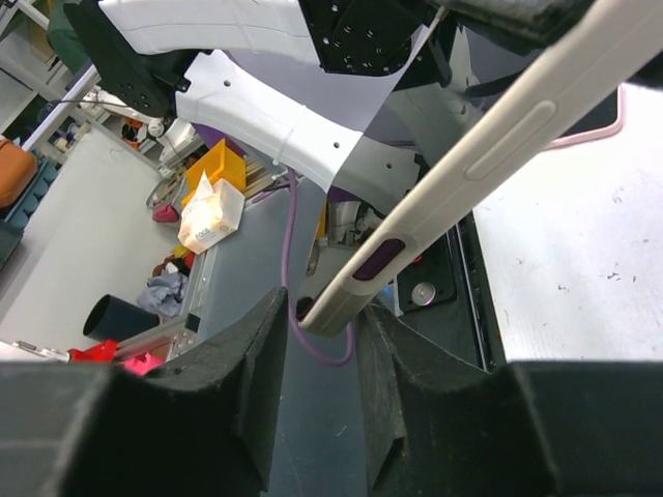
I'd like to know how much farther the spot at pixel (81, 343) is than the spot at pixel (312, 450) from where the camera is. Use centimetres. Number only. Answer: 168
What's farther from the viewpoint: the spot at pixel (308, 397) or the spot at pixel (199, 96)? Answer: spot at pixel (308, 397)
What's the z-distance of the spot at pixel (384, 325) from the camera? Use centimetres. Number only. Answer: 10
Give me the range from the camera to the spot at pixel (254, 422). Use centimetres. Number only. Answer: 8
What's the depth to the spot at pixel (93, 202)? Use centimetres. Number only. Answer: 251
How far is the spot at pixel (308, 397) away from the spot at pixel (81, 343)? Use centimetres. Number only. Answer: 211
